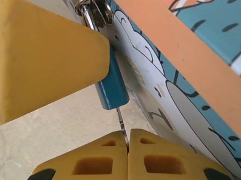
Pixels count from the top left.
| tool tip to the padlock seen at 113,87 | 25 mm |
